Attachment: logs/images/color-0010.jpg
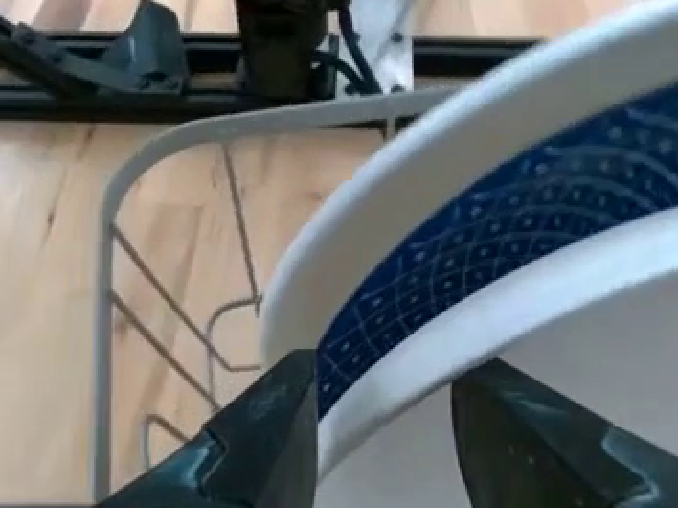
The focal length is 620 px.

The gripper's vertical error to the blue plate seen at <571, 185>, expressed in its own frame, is 1 in up.
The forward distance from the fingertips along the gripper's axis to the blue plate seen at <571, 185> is 1 in.
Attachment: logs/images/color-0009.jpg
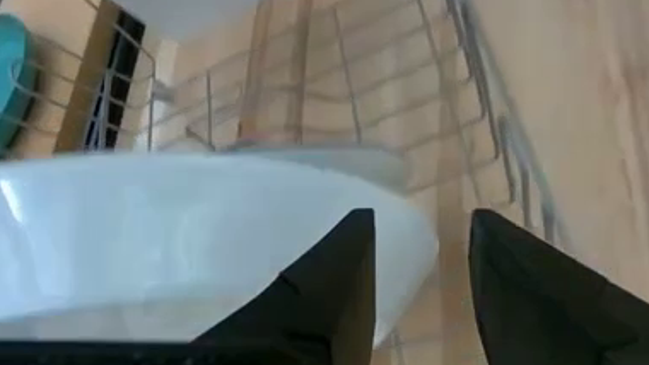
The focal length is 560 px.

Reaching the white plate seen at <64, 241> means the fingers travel 3 in left, 1 in down and 1 in forward.
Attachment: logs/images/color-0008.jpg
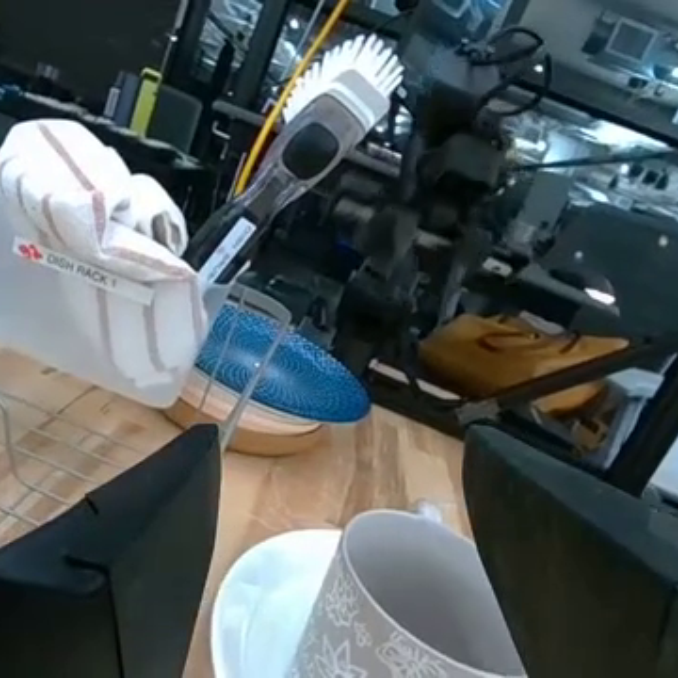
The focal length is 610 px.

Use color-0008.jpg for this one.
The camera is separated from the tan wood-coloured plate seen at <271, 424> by 21 in.
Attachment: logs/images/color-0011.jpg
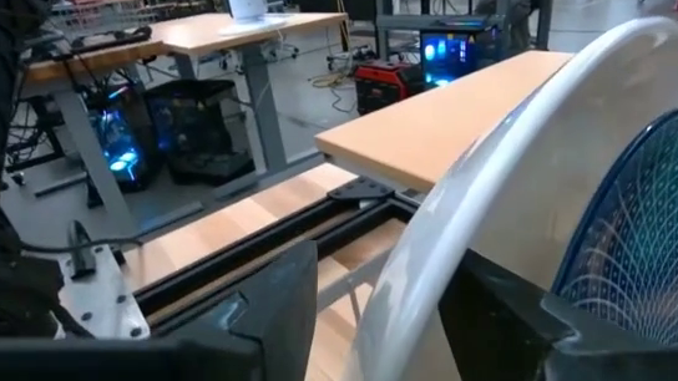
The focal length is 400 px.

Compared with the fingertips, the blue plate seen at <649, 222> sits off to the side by 4 in right.
